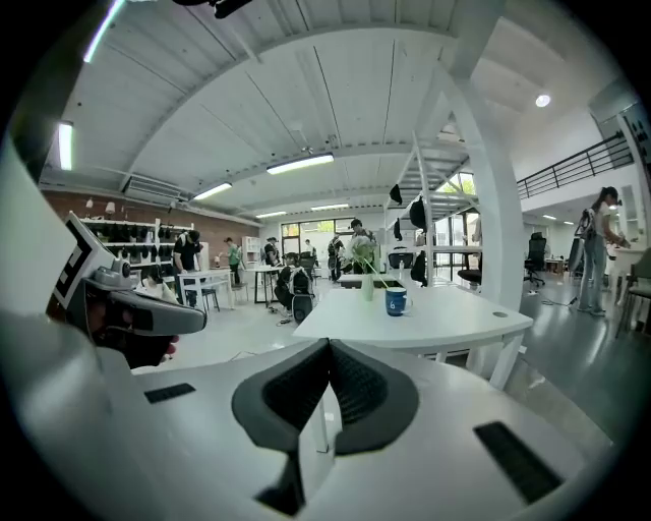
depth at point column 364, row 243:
71 centimeters
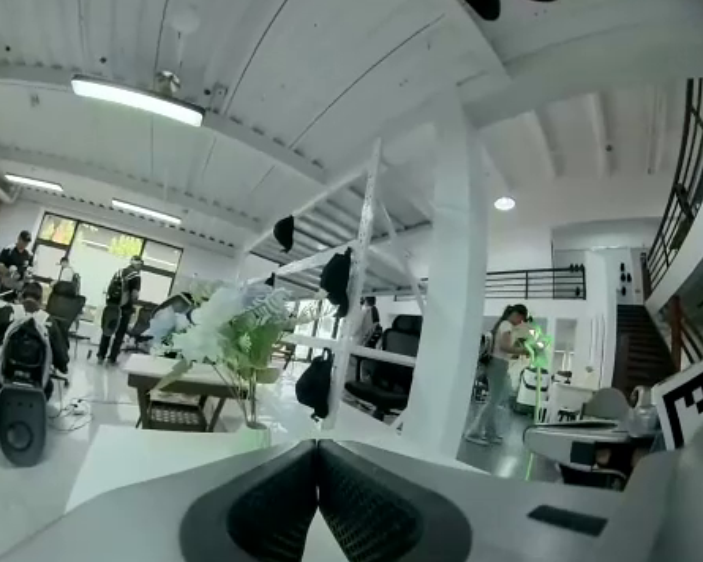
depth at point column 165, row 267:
488 centimeters
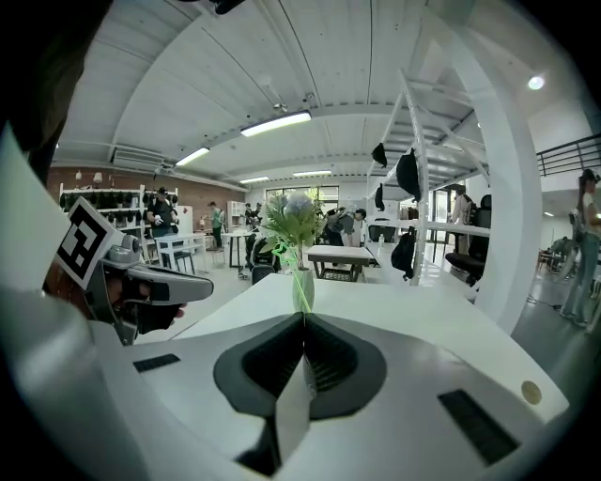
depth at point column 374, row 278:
228 centimeters
